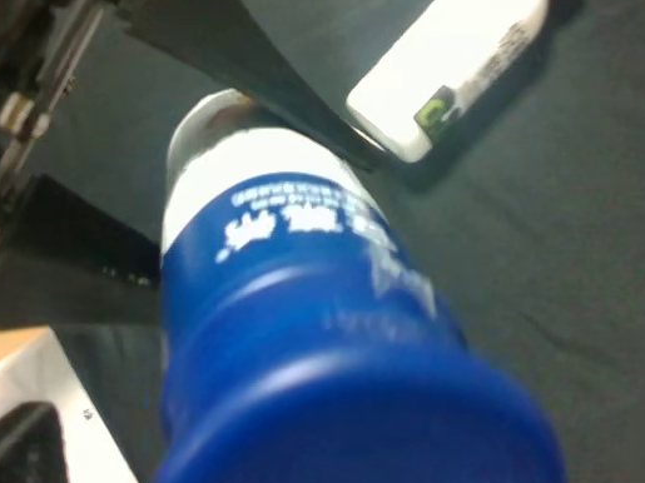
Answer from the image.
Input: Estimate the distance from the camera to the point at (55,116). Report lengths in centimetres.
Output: 53.0 centimeters
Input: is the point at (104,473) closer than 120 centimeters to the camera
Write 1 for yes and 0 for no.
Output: 1
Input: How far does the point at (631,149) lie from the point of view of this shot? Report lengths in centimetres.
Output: 42.5 centimeters
